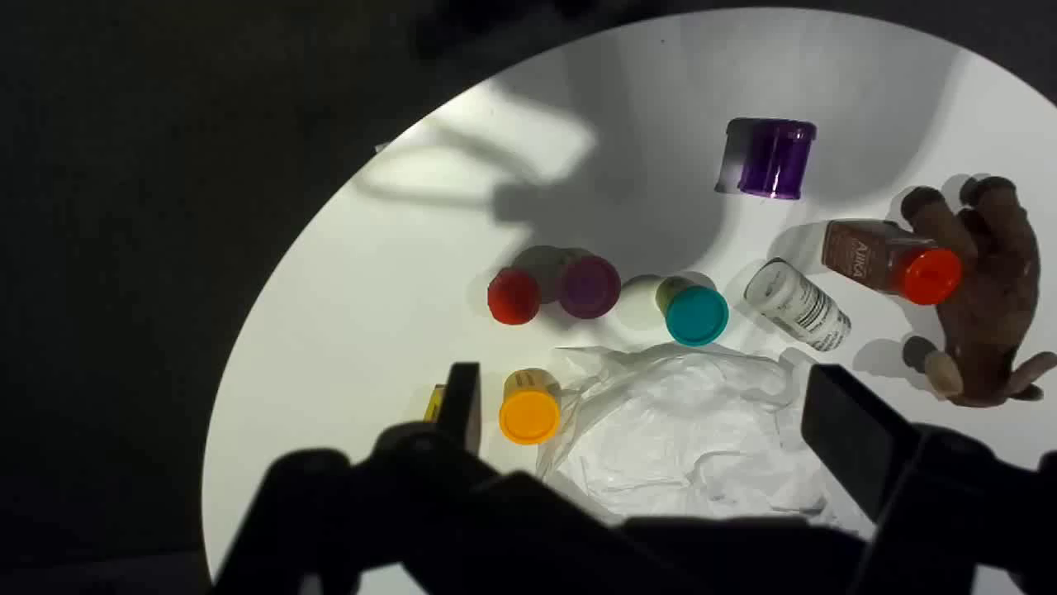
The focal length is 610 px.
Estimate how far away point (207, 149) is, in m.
1.233
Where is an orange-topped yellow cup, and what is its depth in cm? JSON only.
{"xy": [530, 411], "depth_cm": 49.5}
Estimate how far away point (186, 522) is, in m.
1.551
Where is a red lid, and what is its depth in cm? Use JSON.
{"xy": [512, 287], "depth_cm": 48.6}
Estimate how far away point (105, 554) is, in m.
1.560
